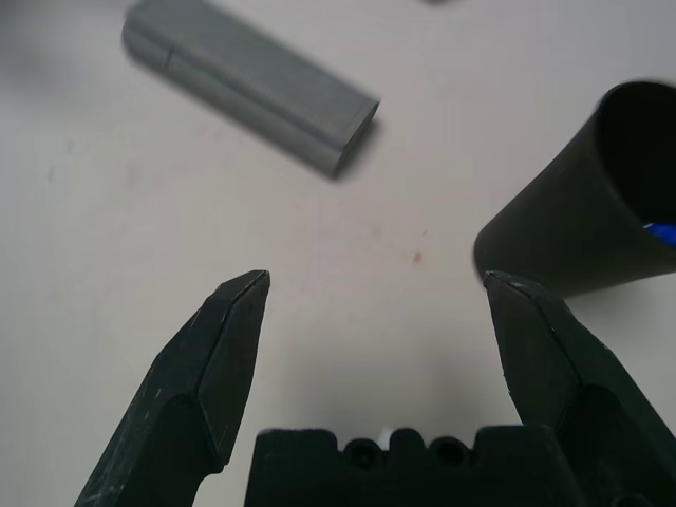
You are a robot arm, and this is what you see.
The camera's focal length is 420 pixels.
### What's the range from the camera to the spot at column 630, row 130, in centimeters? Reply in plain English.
It's about 17.9 cm away.

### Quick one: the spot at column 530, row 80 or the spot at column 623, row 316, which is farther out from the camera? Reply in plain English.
Probably the spot at column 530, row 80.

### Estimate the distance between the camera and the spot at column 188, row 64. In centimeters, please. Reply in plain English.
23.8 cm from the camera.

